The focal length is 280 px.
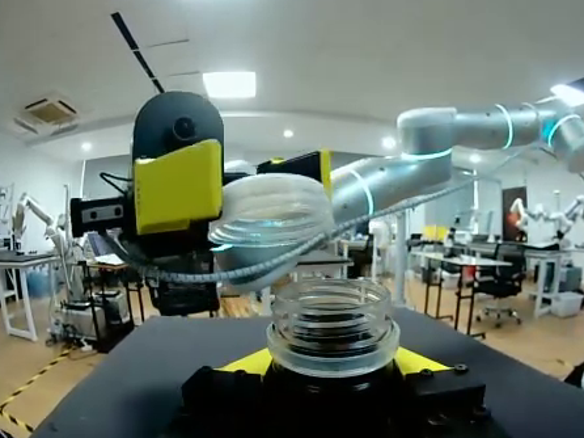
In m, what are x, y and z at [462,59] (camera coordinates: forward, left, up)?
(1.800, -1.424, 1.449)

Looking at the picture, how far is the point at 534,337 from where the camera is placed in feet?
6.14

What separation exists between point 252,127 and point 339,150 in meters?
1.49

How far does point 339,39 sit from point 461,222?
3824mm

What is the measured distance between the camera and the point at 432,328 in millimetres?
502

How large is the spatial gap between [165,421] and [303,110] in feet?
10.93

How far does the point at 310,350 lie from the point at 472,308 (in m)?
2.92

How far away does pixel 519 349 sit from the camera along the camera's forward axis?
5.728ft

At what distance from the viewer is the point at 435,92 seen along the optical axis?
97.72 inches

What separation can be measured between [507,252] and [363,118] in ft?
8.24

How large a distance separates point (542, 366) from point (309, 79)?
3.40 metres

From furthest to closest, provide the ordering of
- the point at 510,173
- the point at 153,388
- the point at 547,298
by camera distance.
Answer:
1. the point at 510,173
2. the point at 547,298
3. the point at 153,388

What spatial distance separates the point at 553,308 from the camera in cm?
241.5

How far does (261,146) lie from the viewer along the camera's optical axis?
4.09m

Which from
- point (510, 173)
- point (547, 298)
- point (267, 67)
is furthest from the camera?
point (510, 173)

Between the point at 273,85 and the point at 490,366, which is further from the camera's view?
the point at 273,85

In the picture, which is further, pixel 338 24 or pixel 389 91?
pixel 389 91

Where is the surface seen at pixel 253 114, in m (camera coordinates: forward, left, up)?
(3.111, 0.478, 1.229)

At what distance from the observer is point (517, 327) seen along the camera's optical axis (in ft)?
7.33

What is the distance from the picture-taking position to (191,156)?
0.08 metres

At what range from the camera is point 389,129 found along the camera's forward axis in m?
3.42

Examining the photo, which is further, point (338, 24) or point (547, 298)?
point (547, 298)

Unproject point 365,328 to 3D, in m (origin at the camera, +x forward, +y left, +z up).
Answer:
(0.079, -0.022, -0.034)
